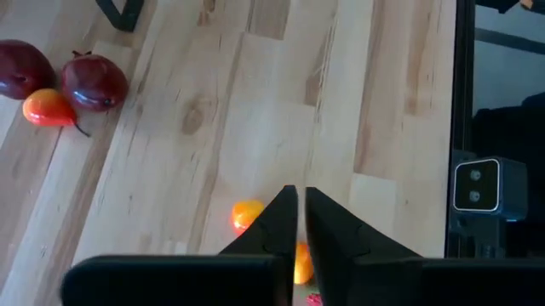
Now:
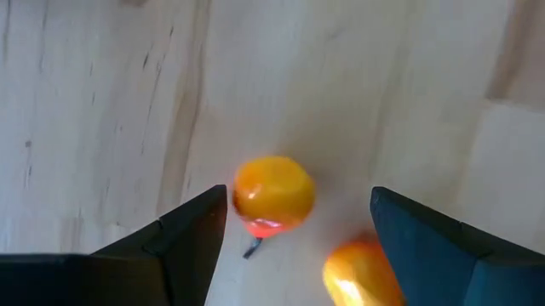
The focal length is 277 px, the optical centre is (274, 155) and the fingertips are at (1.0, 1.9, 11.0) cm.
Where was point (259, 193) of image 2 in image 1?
[243, 215]
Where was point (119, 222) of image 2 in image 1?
[171, 237]
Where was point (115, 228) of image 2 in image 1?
[168, 241]
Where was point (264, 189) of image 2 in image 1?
[246, 213]
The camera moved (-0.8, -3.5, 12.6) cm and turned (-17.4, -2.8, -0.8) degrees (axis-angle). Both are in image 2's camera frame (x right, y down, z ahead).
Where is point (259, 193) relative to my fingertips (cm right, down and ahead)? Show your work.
Same point in image 1: (243, 215)
Lens distortion: small
Corrected for the turn = (243, 215) rotated by (17.4, 2.8, 0.8) degrees = (257, 129)
Shift in y = 129 − 193 = -64 px
Pixels from centre = 129 − 155 = -26 px
Depth = (focal length × move down − pixels from centre × move ahead) / shift = (277 × (-3.5) − (-26) × 12.6) / (-64) = (-969.5 − (-327.6)) / (-64) = -641.9 / (-64) = 10.0 cm
Right of the camera = (x − centre x) × depth / focal length = (259 − 274) × 10.0 / 277 = -0.5 cm
Down from the camera = (y − centre y) × depth / focal length = (193 − 155) × 10.0 / 277 = 1.4 cm
Offset = (right, down, depth) − fingertips = (-0.5, 1.4, 10.0) − (1.0, 1.9, 11.0) = (-1.5, -0.5, -1.0) cm
Is that point where the fingertips would close? yes
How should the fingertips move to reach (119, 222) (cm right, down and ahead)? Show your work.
Same point in image 1: (171, 237)
Lens distortion: small
Corrected for the turn = (171, 237) rotated by (17.4, 2.8, 0.8) degrees = (189, 149)
Shift in y = 149 − 222 = -73 px
Pixels from centre = 149 − 155 = -6 px
Depth = (focal length × move down − pixels from centre × move ahead) / shift = (277 × (-3.5) − (-6) × 12.6) / (-73) = (-969.5 − (-75.6)) / (-73) = -893.9 / (-73) = 12.2 cm
Right of the camera = (x − centre x) × depth / focal length = (119 − 274) × 12.2 / 277 = -6.8 cm
Down from the camera = (y − centre y) × depth / focal length = (222 − 155) × 12.2 / 277 = 3.0 cm
Offset = (right, down, depth) − fingertips = (-6.8, 3.0, 12.2) − (1.0, 1.9, 11.0) = (-7.8, 1.1, 1.2) cm
Is that point where the fingertips would close? no
